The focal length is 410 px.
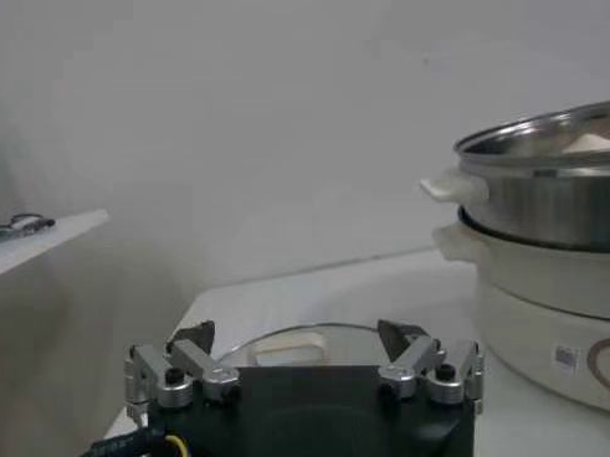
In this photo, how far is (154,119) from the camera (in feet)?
2.372

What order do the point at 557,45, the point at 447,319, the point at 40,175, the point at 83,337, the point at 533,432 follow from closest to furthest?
1. the point at 533,432
2. the point at 447,319
3. the point at 557,45
4. the point at 40,175
5. the point at 83,337

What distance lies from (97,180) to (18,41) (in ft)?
0.912

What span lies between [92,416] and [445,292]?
0.829m

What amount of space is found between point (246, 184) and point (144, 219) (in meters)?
0.214

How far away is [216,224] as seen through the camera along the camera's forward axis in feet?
2.527

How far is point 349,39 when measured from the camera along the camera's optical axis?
68.0cm

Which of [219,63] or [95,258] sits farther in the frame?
[95,258]

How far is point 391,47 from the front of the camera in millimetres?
682

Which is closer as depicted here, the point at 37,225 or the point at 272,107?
the point at 37,225

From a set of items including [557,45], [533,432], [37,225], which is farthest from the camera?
[557,45]

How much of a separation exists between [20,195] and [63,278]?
0.187m

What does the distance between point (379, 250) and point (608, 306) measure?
0.469 m

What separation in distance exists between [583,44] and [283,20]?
1.560 feet

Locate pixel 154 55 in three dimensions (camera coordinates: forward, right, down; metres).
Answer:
(0.694, -0.263, -0.302)

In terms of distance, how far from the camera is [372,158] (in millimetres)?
730

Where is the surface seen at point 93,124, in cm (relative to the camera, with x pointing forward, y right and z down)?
(72.9, -39.2, -19.2)

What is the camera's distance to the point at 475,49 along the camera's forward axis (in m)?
0.679

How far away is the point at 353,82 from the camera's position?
0.698 meters

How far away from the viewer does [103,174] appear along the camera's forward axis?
75.2cm

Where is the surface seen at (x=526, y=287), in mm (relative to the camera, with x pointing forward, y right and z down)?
(364, 190, 51)

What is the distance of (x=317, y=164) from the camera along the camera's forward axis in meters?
0.736
